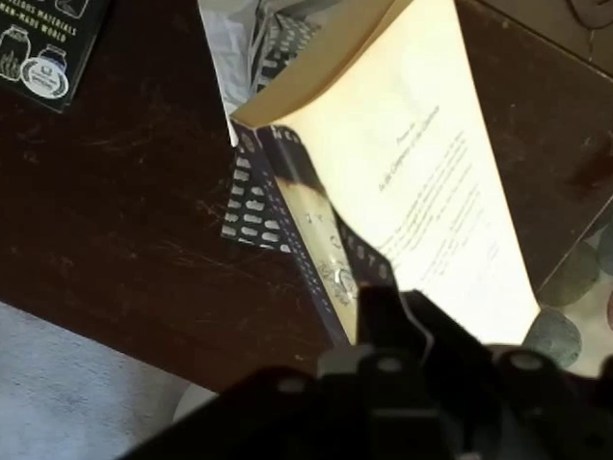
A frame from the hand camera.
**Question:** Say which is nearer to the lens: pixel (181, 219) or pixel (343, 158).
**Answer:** pixel (343, 158)

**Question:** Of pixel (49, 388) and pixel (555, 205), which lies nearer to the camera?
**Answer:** pixel (555, 205)

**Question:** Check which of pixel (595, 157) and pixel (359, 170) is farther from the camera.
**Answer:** pixel (595, 157)

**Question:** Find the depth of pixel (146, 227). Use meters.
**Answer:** 0.699m

